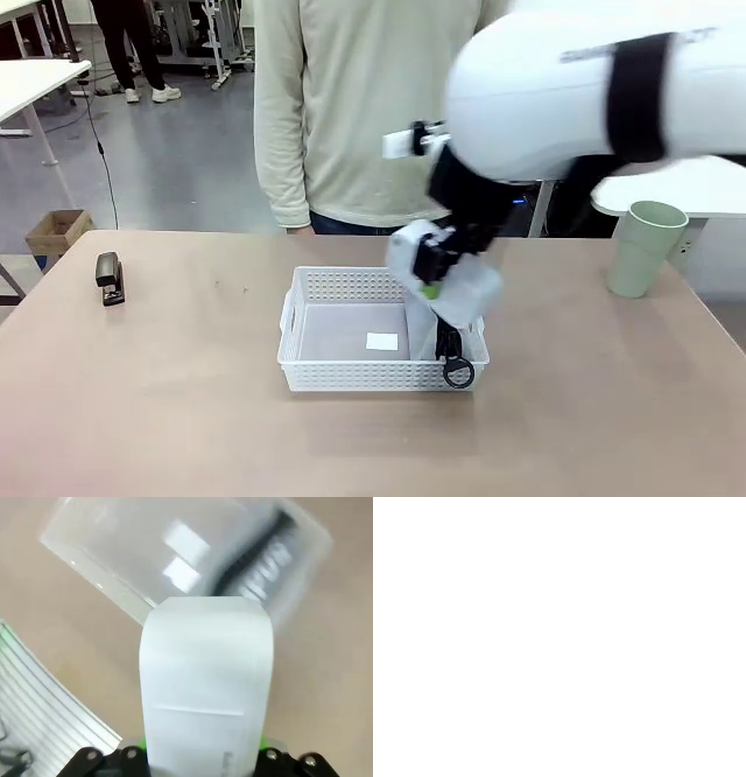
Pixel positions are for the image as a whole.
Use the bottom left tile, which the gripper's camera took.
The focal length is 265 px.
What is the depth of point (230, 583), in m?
0.248
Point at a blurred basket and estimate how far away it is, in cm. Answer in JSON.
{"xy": [94, 540], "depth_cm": 35.6}
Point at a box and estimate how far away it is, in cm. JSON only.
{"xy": [207, 687], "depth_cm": 8.8}
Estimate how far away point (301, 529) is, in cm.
31.9
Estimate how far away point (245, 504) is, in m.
0.318
